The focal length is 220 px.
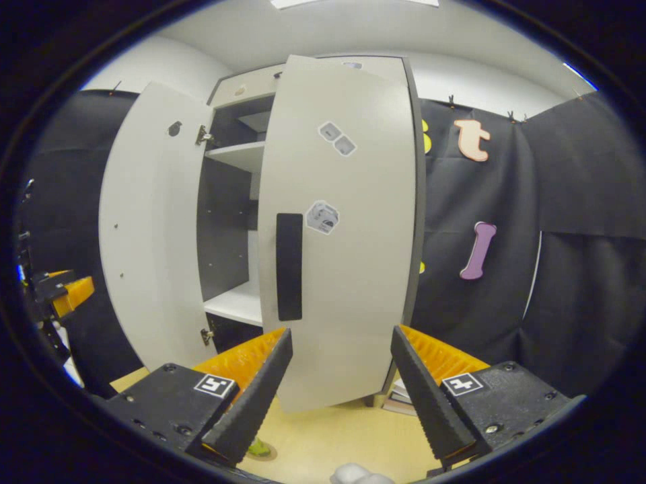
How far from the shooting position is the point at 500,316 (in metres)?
0.740

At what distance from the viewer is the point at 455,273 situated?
823 millimetres

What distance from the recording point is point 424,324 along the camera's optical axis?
34.37 inches

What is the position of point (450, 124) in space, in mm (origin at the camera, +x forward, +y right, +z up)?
(764, 613, 670)

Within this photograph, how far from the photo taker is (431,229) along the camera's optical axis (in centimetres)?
84.5

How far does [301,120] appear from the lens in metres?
0.271

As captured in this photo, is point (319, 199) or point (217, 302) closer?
point (319, 199)

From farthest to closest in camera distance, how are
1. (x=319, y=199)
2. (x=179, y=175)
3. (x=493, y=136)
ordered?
1. (x=493, y=136)
2. (x=179, y=175)
3. (x=319, y=199)

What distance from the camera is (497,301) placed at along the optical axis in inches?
29.53

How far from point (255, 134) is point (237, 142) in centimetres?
11.4

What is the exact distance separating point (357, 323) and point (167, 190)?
1.590 ft

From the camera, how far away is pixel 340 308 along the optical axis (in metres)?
0.326

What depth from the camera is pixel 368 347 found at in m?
0.354

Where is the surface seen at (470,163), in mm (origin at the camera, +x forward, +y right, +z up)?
(762, 672, 421)

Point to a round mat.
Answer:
(272, 453)

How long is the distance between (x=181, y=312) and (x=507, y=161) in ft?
4.667

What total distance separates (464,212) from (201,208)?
0.985 meters

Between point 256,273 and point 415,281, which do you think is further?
point 256,273
